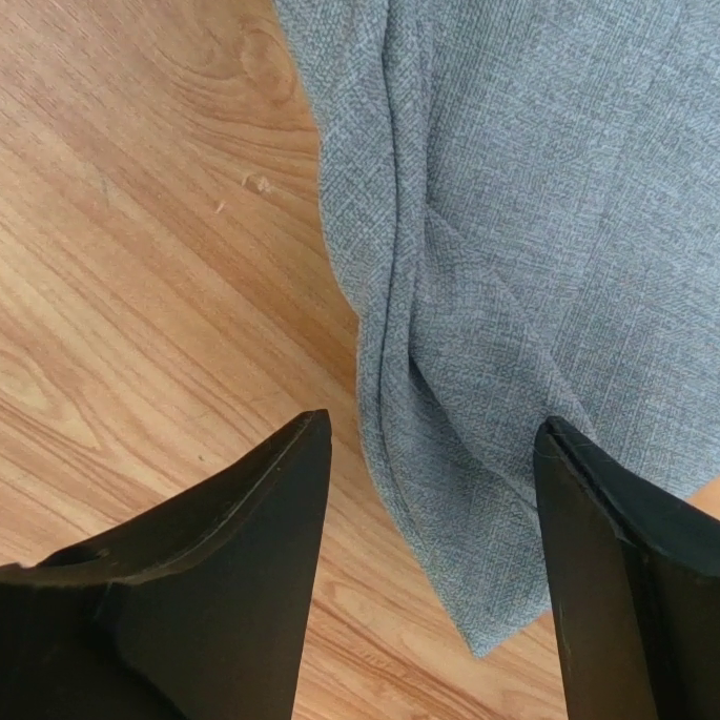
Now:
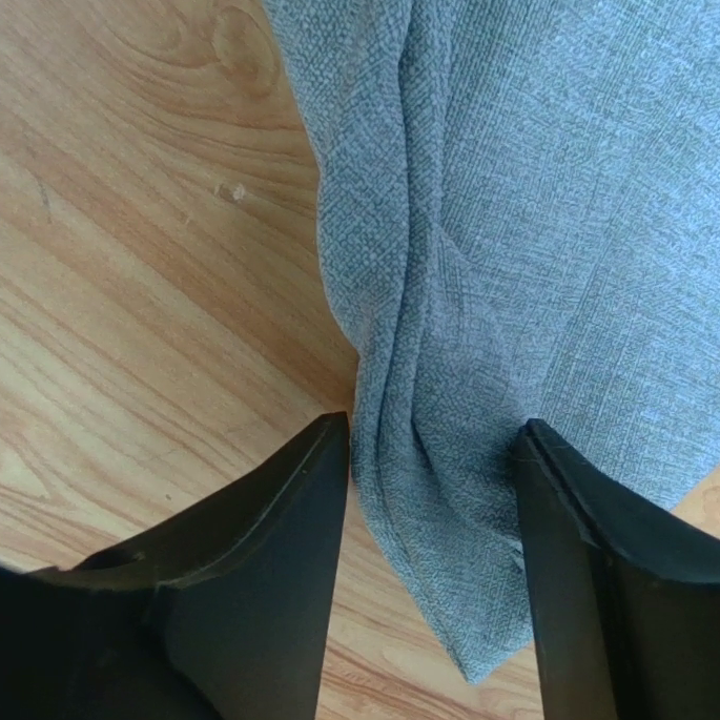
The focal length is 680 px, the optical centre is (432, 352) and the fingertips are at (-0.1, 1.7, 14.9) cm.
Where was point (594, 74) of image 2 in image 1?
[579, 79]
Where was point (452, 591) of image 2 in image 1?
[454, 559]
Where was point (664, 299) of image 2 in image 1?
[669, 293]
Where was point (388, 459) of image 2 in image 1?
[388, 421]
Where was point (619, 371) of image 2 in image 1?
[623, 360]
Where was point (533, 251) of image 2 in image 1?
[527, 239]
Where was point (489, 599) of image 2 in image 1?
[494, 573]
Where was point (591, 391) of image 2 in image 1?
[596, 379]
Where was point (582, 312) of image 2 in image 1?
[584, 302]
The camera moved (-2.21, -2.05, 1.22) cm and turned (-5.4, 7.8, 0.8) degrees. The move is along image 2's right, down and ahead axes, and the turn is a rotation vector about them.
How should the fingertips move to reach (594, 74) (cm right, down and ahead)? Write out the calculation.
Same point in image 1: (579, 79)
Lens distortion: small
With the camera's turn undone = (579, 79) rotated by (5.4, -7.8, -0.8) degrees = (484, 6)
Disparity in x = 484 - 594 = -110 px
Pixels from centre = 484 - 432 = 52 px
Depth = (focal length × move right - pixels from centre × move ahead) / disparity = (680 × (-2.21) - 52 × 1.22) / (-110) = (-1502.8 - 63.44) / (-110) = -1566.24 / (-110) = 14.2 cm
Right of the camera = (x - centre x) × depth / focal length = (594 - 432) × 14.2 / 680 = 3.4 cm
Down from the camera = (y - centre y) × depth / focal length = (74 - 352) × 14.2 / 680 = -5.8 cm
From the fingertips = (right, down, depth) - fingertips = (3.4, -5.8, 14.2) - (-0.1, 1.7, 14.9) = (3.5, -7.5, -0.7) cm
Would the fingertips close on that exact spot? no
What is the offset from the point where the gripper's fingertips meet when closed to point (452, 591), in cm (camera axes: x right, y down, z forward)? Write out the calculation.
Same point in image 1: (454, 559)
Lens distortion: small
With the camera's turn undone = (454, 559) rotated by (5.4, -7.8, -0.8) degrees = (364, 492)
Disparity in y = 492 - 591 = -99 px
Pixels from centre = 492 - 352 = 140 px
Depth = (focal length × move down - pixels from centre × move ahead) / disparity = (680 × (-2.05) - 140 × 1.22) / (-99) = (-1394 - 170.8) / (-99) = -1564.8 / (-99) = 15.8 cm
Right of the camera = (x - centre x) × depth / focal length = (452 - 432) × 15.8 / 680 = 0.5 cm
Down from the camera = (y - centre y) × depth / focal length = (591 - 352) × 15.8 / 680 = 5.6 cm
From the fingertips = (right, down, depth) - fingertips = (0.5, 5.6, 15.8) - (-0.1, 1.7, 14.9) = (0.6, 3.9, 0.9) cm
Would the fingertips close on that exact spot? no
